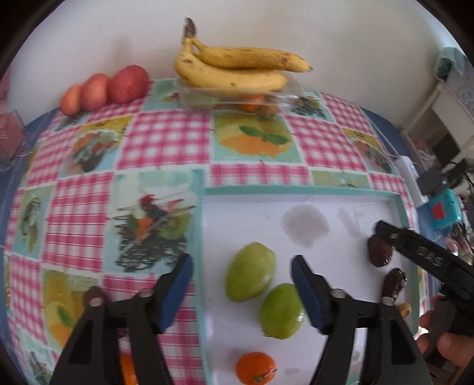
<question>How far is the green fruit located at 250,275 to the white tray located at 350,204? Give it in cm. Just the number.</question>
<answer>16.6</answer>
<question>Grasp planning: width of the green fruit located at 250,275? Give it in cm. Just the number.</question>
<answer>3.6</answer>
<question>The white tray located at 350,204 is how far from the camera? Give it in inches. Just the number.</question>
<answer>8.2</answer>
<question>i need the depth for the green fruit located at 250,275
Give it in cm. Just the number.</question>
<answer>13.2</answer>
